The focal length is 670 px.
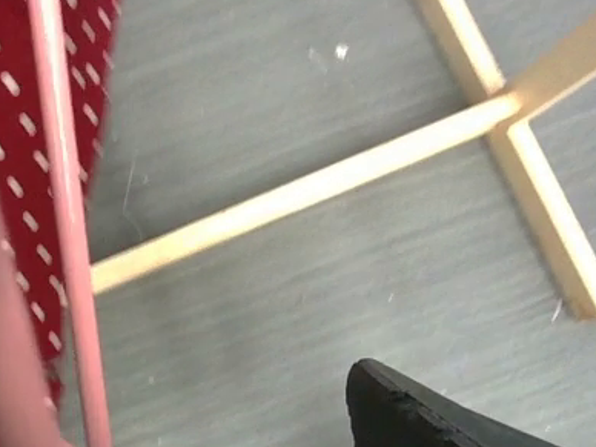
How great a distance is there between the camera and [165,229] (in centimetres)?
41.0

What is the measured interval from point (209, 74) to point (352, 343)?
0.635 ft

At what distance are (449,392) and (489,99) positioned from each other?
179mm

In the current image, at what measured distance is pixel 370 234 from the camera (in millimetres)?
434

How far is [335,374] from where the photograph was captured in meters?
0.411

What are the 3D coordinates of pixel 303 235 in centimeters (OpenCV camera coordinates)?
(0.2, 0.8, 42.5)

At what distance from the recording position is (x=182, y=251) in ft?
1.222

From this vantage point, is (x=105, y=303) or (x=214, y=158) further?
(x=214, y=158)

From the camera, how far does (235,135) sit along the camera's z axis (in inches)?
16.96

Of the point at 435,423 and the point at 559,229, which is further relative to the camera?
the point at 559,229

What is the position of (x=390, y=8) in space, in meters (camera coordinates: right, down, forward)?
(0.058, -0.142, 0.470)

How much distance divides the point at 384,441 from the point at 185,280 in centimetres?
29.1

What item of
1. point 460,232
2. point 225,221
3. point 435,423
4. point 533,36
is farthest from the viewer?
point 533,36

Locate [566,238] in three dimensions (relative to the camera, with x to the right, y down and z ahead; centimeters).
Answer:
(15.4, 1.0, 43.1)

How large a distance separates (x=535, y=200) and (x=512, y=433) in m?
0.357

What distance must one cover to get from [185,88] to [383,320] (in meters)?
0.193

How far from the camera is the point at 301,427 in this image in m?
0.400

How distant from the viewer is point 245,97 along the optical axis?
43.7 centimetres

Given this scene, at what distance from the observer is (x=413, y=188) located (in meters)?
0.446

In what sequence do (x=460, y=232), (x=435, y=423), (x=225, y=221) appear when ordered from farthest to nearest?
(x=460, y=232), (x=225, y=221), (x=435, y=423)

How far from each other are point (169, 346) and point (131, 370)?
0.091ft

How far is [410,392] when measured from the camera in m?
0.122

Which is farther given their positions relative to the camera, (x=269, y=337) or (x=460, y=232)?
(x=460, y=232)
